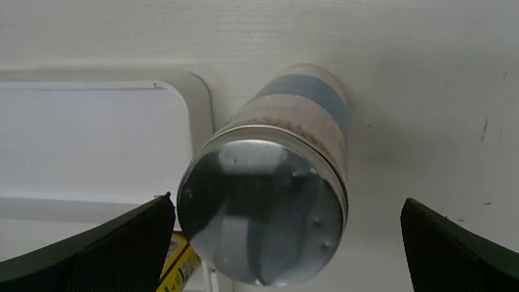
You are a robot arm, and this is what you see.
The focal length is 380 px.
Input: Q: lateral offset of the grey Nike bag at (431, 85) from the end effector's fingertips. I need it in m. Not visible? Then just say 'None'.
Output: None
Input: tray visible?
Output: yes
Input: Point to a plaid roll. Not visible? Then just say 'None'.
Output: None
